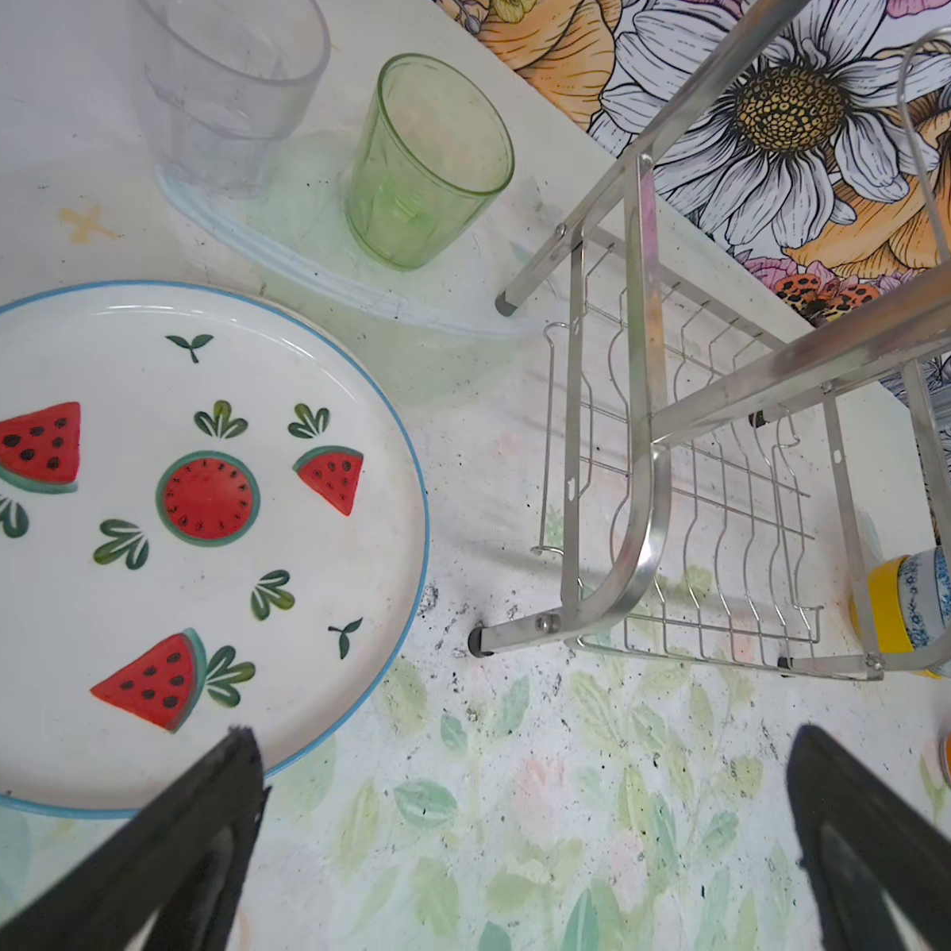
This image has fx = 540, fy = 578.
1. Which side of the image centre is crowded by the dish rack at pixel (661,420), right or left?
right
2. A gripper heading camera-left to come level with the green tumbler at pixel (413,225) halts here. Which error is this, stopped short or overshot?
stopped short
